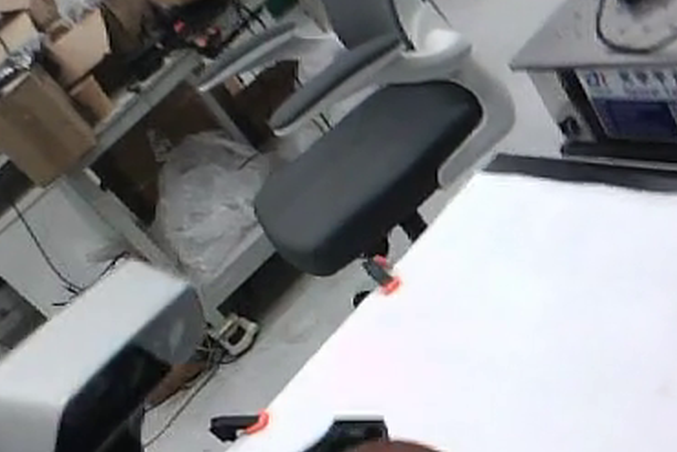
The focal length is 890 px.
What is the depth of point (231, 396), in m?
2.473
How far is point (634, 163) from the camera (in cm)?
74.0
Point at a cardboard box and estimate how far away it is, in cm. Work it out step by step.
Position in the image: (35, 123)
Edge pixels: (9, 157), (68, 97)
Size in pixels = √((68 − 9)² + (157 − 97)²) = 84 px
True size ≈ 19.5 cm
Depth = focal length × true size / size in pixels = 890 × 19.5 / 84 = 206.6 cm
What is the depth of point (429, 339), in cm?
72.4
